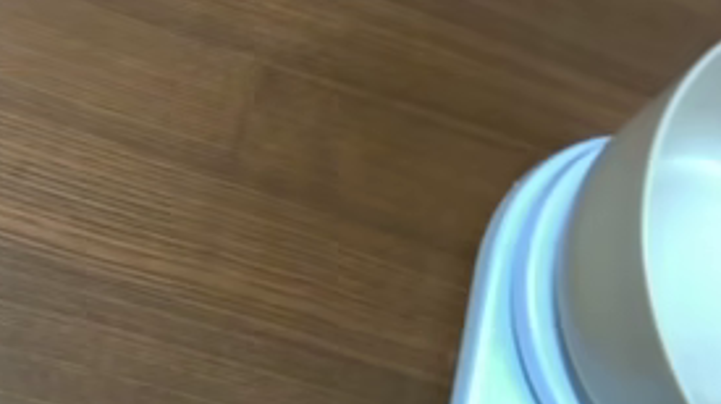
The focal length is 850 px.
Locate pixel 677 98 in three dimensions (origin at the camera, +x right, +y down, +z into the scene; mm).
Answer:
(88, -28, 273)

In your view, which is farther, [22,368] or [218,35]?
[218,35]

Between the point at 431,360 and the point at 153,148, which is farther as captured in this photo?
the point at 431,360

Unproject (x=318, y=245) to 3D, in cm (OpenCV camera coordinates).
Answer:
(-1.7, 1.7, 33.0)

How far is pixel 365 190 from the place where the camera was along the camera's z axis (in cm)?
34.6

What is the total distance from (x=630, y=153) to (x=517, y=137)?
0.352 feet

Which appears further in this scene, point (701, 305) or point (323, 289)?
point (701, 305)

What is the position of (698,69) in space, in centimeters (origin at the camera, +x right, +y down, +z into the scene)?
(9.6, -3.7, 28.0)

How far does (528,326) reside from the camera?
0.317 m

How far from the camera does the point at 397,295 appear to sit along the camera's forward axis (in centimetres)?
33.8

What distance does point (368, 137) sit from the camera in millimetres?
353

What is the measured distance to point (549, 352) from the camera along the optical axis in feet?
1.028

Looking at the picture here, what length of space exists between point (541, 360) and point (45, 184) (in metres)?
0.186

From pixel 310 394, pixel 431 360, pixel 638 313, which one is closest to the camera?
pixel 638 313

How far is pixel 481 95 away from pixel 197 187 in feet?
0.434

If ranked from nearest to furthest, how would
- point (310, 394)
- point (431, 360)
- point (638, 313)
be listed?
point (638, 313) < point (310, 394) < point (431, 360)

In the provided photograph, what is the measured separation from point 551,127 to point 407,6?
0.080 meters

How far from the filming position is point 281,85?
34.3 centimetres

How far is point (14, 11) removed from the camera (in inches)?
12.00

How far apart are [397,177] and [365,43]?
0.188 feet

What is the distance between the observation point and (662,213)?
34.8 cm

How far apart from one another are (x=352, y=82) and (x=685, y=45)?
0.170 metres

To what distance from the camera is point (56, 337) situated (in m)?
0.277
